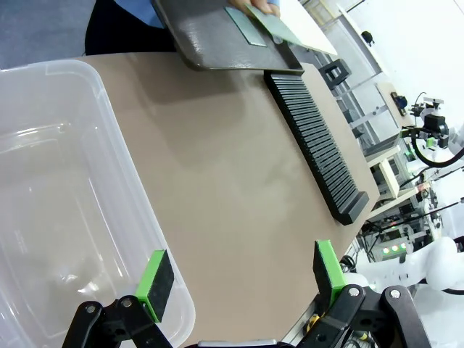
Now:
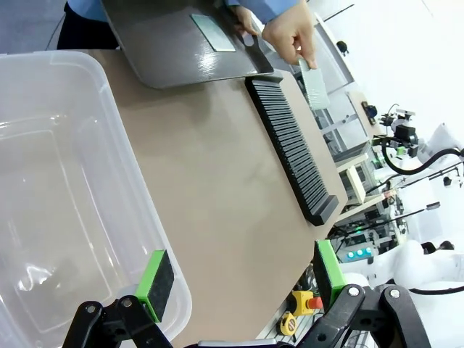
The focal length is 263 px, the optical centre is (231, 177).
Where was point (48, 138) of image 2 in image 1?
[53, 146]
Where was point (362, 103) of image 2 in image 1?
[392, 94]
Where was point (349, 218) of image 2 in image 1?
[384, 213]
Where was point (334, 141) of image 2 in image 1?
[366, 133]
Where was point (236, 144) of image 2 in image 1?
[255, 142]
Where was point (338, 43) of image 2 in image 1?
[363, 34]
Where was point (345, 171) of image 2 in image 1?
[378, 165]
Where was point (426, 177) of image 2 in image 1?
[459, 168]
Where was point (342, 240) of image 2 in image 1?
[377, 236]
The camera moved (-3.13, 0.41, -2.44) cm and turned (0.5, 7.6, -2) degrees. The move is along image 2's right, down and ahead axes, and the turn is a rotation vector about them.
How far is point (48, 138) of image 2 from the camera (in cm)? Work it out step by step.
Match in image 1: (53, 146)
Lens distortion: too large to triangulate
Depth ≈ 28.5 cm
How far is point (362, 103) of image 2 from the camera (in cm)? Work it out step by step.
Match in image 1: (392, 94)
Lens distortion: too large to triangulate
Depth ≈ 241.3 cm
